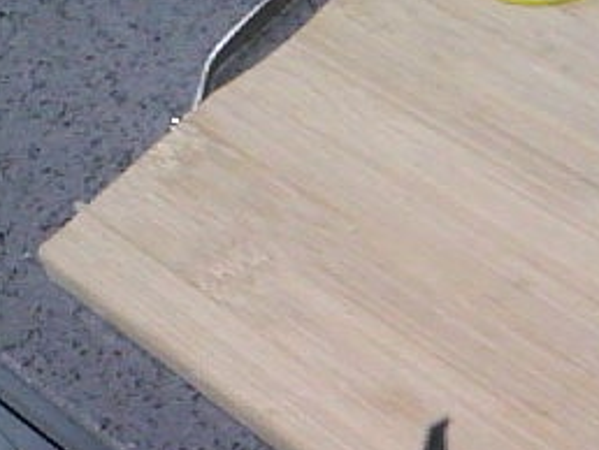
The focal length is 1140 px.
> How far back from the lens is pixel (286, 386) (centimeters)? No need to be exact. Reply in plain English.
The depth of pixel (286, 386) is 32 centimeters.
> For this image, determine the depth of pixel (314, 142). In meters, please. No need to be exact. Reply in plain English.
Pixel (314, 142) has a depth from the camera of 0.37 meters.
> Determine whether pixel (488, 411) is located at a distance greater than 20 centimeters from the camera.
yes
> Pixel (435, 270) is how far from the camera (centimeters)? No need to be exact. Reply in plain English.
The depth of pixel (435, 270) is 33 centimeters.
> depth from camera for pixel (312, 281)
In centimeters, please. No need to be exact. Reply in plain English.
The estimated depth of pixel (312, 281) from the camera is 34 centimeters.
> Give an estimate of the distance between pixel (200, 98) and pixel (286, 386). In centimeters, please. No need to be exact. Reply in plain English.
The distance from pixel (200, 98) to pixel (286, 386) is 12 centimeters.
